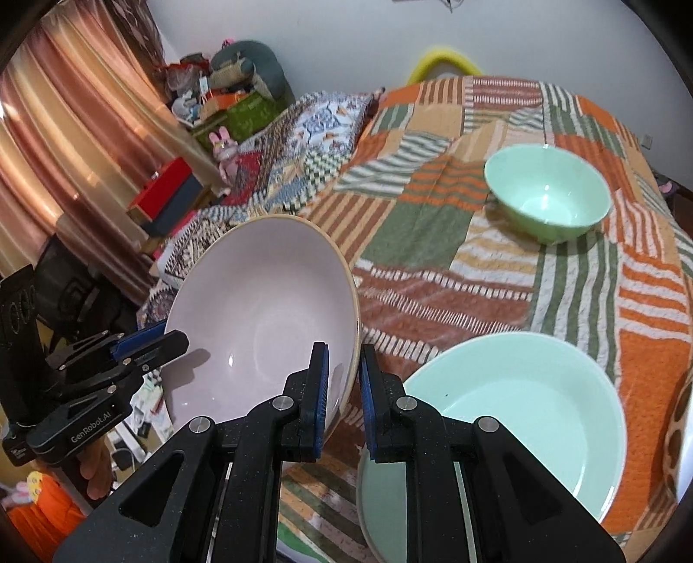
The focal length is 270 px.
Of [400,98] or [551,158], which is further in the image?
[400,98]

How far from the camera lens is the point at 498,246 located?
0.226m

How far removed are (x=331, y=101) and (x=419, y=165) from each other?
17.76 inches

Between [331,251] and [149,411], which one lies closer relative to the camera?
[331,251]

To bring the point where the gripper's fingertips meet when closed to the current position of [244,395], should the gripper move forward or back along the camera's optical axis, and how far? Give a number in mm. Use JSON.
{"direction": "forward", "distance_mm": 36}

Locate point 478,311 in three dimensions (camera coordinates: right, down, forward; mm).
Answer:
(115, 19, 200)

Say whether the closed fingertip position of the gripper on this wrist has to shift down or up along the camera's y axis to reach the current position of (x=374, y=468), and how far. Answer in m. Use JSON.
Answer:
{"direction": "down", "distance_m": 0.080}

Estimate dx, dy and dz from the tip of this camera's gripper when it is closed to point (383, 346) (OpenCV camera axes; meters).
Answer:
(0.037, 0.013, 0.095)

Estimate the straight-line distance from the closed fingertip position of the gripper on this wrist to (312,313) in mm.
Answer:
48

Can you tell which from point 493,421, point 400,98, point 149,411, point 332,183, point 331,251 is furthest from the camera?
point 400,98

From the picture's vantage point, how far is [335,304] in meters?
0.151

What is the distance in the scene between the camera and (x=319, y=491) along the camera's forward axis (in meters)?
0.161

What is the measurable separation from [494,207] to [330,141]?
1.565 ft

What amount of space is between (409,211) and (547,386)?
246 millimetres

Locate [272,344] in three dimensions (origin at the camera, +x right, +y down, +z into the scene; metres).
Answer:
(-0.046, 0.039, 0.179)

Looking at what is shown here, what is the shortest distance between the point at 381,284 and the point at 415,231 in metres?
0.077

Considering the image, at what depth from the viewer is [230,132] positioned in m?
1.209

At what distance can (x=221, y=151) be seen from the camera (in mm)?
800

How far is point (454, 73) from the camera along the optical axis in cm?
91.2

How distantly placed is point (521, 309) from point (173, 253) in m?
0.810

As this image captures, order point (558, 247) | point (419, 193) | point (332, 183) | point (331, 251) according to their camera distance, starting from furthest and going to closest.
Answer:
point (332, 183)
point (419, 193)
point (558, 247)
point (331, 251)

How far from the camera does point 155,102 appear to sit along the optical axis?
1051mm

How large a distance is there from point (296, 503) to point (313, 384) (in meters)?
0.157

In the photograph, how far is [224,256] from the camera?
0.181 m

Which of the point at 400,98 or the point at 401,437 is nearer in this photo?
the point at 401,437

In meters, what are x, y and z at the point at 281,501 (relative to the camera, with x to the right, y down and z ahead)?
(-0.047, 0.173, 0.163)

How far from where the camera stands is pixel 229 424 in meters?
0.071
